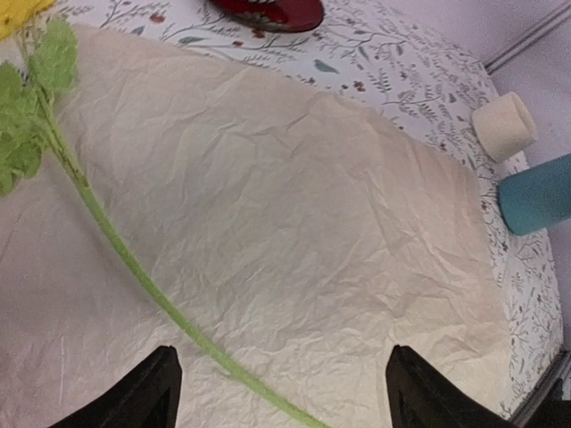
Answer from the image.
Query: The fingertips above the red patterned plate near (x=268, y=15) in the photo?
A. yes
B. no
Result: B
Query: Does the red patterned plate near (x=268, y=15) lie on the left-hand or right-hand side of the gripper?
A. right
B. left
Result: B
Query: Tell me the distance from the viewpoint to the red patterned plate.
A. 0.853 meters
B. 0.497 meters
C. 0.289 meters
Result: C
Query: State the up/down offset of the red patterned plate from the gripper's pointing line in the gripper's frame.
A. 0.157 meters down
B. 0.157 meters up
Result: B
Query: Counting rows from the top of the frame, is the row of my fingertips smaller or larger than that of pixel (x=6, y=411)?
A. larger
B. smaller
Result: B
